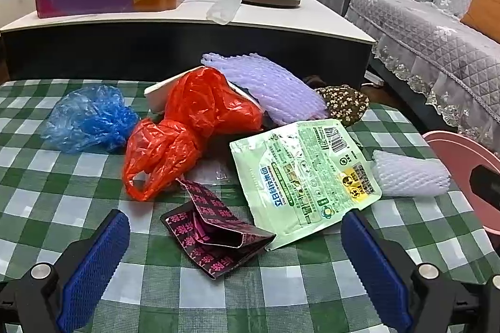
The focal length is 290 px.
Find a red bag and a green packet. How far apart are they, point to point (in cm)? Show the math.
Red bag: at (203, 107), depth ≈ 25.2 cm
Green packet: at (302, 175), depth ≈ 23.5 cm
Offset across the image ≈ 10.2 cm
Depth offset = 25.2 - 23.5 = 1.7 cm
Total distance = √(offset across the image² + depth offset²) = √(10.2² + 1.7²) = 10.3 cm
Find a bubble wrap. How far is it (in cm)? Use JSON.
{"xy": [402, 175], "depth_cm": 25.3}
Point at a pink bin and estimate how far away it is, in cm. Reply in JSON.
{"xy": [457, 151], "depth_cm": 44.4}
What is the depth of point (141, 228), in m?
0.214
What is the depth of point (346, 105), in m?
0.288
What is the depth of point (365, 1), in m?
1.345
